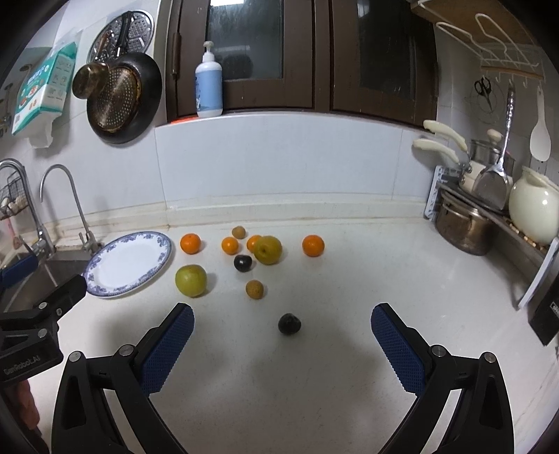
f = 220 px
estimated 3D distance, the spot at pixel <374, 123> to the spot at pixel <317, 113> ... 0.134 metres
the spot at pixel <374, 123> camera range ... 0.408 metres
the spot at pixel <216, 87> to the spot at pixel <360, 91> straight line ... 0.340 metres
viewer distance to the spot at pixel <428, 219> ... 0.529 metres
